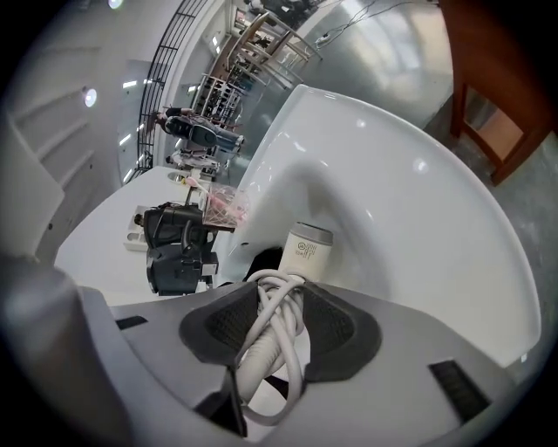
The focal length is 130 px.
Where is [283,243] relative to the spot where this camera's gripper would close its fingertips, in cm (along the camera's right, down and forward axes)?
(1.4, 0.9, 23.2)

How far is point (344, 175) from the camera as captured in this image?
0.12 metres

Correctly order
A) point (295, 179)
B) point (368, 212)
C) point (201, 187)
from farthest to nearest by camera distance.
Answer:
1. point (201, 187)
2. point (295, 179)
3. point (368, 212)

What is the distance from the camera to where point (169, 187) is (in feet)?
9.86

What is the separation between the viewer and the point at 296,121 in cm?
17.7

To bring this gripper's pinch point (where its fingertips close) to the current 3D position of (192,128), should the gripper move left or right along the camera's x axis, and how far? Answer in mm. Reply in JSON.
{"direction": "left", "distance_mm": 1307}

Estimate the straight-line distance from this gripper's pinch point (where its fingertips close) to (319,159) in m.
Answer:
0.14

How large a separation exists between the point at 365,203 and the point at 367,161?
3.7 centimetres

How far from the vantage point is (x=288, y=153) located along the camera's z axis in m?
0.19

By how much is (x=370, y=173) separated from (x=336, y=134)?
0.202 feet

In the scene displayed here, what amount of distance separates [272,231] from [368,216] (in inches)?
8.86

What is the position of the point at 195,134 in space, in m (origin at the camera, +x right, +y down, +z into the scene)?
(-1.290, -1.288, 1.589)

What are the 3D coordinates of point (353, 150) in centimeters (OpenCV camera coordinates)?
(6.8, -6.4, 10.7)

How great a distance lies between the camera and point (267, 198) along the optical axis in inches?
9.08

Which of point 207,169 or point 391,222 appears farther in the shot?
point 207,169

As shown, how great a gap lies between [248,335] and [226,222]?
0.23 metres

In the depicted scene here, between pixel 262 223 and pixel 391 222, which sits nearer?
pixel 391 222

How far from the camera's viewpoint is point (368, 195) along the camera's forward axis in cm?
9.6

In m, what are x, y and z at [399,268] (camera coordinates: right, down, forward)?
(0.085, 0.035, 0.072)

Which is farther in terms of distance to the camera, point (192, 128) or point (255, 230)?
point (192, 128)

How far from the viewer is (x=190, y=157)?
10.468 ft

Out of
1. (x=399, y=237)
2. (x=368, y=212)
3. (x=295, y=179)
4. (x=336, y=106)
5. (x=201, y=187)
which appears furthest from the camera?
(x=201, y=187)

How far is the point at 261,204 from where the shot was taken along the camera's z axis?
9.50 inches

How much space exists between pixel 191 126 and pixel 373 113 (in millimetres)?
2364

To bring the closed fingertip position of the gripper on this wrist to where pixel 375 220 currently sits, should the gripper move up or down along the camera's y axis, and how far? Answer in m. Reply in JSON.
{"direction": "up", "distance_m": 0.052}

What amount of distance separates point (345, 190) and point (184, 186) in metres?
4.46

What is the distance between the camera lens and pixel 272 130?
0.734ft
